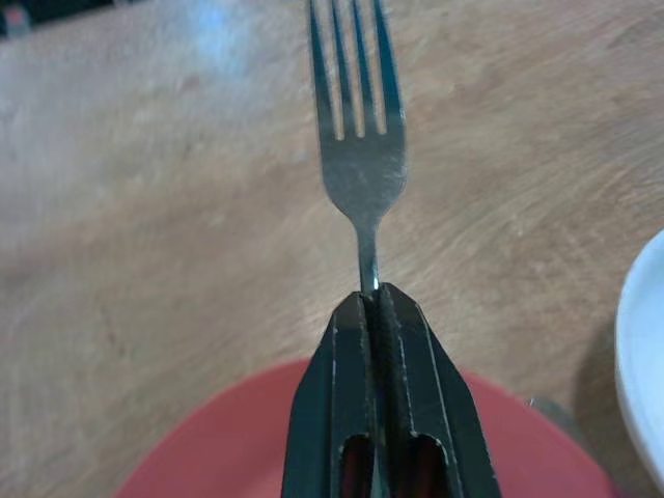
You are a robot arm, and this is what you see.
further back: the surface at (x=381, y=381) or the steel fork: The steel fork
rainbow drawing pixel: No rainbow drawing in view
